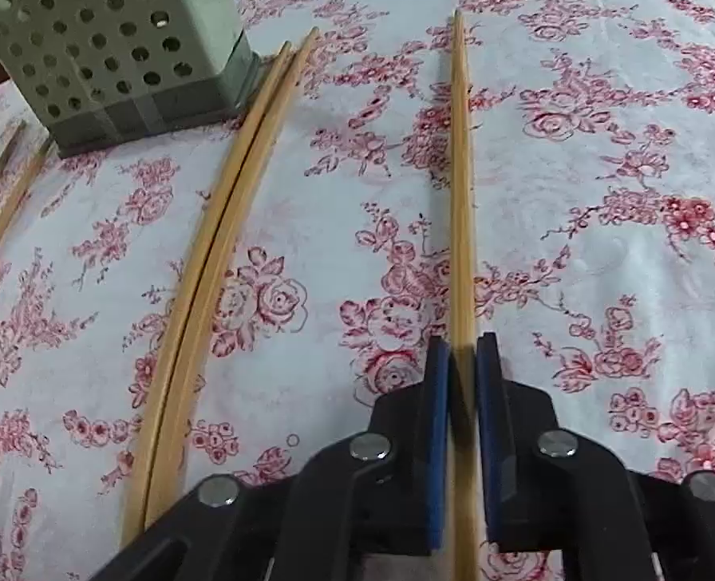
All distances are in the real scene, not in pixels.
> Calculate the distance from the spot at (671, 65) to the spot at (77, 329). A rough figure will do. Tell me briefly.
Best guess: 11 inches.
> Is the spot at (238, 151) located more distant from the camera compared to the spot at (476, 575)?
Yep.
> how far is the spot at (97, 58) from the spot at (476, 575) in real life
A rough figure will do. Tell me briefly.
Best guess: 10 inches.
> how far away is the spot at (77, 329) from the camera in this shot
A rough figure will do. Tell me briefly.
The spot at (77, 329) sits about 7 inches away.
> Is the spot at (86, 55) in excess of 11 inches from the lens?
Nope.
